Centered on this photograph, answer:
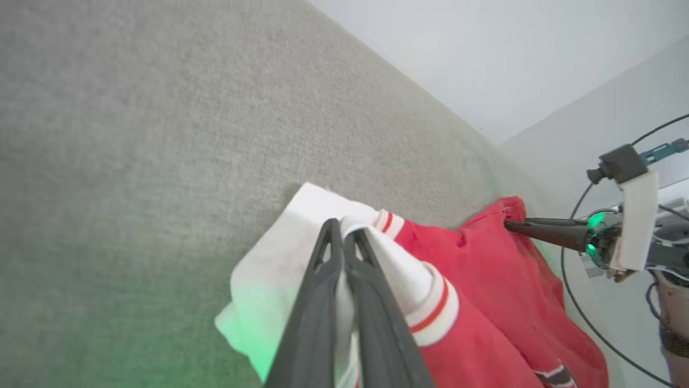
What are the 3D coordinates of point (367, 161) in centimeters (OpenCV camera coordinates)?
(1.9, -1.9, 19.8)

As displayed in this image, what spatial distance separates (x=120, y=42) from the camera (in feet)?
0.423

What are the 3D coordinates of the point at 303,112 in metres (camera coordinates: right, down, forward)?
(-0.027, -0.051, 0.182)

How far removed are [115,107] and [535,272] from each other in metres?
0.391

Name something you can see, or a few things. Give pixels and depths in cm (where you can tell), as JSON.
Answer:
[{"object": "pale wall", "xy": [484, 53], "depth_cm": 49.7}, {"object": "white sleeve", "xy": [280, 270]}]

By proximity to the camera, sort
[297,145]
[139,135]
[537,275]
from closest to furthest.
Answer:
[139,135] < [297,145] < [537,275]

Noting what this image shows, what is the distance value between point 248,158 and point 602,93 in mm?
903

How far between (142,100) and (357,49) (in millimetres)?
219

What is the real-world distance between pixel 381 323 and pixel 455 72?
1.904 ft

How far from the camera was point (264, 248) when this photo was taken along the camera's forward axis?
0.389 ft

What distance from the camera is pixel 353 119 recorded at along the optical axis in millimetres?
212

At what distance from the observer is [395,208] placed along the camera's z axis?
0.194 meters

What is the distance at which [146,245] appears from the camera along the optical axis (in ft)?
0.332

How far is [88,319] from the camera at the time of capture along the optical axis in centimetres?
8.5

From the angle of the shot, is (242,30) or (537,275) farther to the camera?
(537,275)

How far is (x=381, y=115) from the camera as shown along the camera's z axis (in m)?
0.241

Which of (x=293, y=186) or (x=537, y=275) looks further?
(x=537, y=275)

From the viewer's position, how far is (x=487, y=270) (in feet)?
0.765
